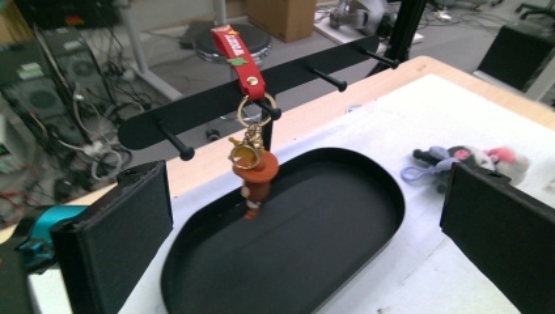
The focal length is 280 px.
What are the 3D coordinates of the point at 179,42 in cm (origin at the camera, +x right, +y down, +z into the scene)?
(-70.2, -83.0, 206.2)

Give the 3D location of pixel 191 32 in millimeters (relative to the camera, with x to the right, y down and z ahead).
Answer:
(-650, -957, 2175)

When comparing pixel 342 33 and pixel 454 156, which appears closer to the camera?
pixel 454 156

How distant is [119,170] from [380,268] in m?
1.168

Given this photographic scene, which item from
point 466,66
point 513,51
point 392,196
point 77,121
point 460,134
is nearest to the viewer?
point 392,196

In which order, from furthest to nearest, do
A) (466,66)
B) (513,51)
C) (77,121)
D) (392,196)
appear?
(466,66)
(513,51)
(77,121)
(392,196)

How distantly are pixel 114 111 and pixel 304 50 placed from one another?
55.42 inches

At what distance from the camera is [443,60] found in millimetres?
2192

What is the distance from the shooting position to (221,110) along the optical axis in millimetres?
207

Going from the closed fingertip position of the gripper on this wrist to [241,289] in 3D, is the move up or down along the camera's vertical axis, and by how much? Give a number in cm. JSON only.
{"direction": "down", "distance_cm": 12.7}

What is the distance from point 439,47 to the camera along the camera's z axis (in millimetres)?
2371

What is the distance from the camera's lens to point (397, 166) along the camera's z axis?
0.425 meters

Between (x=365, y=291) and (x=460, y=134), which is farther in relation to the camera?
(x=460, y=134)

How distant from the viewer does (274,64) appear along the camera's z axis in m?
1.988

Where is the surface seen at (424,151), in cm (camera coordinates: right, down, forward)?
(22.1, -0.7, 41.9)

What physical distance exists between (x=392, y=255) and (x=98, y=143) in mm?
1327

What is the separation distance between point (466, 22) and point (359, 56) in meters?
3.464

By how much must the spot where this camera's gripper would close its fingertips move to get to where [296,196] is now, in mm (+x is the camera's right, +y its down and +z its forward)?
(16, 46, 255)

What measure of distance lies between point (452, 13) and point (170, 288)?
385.4 cm

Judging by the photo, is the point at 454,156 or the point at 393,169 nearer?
the point at 454,156

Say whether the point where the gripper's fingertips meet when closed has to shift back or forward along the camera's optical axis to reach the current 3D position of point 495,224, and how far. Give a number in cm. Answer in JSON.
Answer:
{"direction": "back", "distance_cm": 3.8}

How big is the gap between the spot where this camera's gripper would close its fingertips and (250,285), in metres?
0.216

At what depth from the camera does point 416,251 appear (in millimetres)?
325

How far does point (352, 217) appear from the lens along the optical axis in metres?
0.351

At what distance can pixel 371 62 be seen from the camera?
2061 millimetres

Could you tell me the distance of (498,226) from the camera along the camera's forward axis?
0.241 feet

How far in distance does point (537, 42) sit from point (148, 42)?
2.562m
